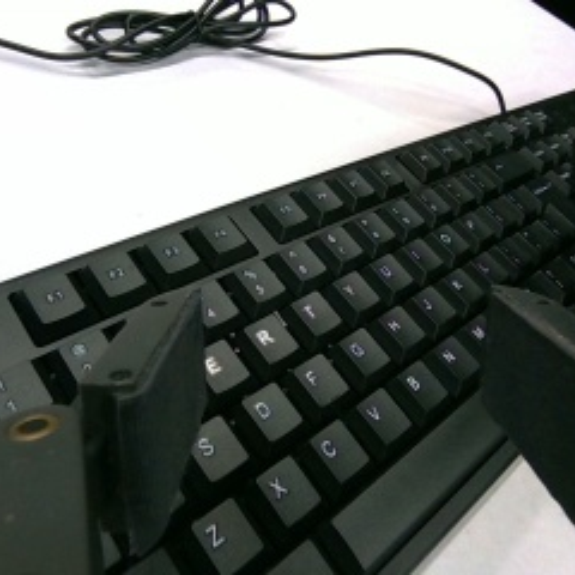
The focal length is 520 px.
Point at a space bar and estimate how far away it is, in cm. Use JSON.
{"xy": [386, 513], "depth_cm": 13.8}
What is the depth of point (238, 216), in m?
0.188
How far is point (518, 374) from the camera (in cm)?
9.1
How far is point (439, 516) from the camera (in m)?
0.147
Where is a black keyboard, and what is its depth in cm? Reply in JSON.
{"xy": [350, 449], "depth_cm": 14.5}
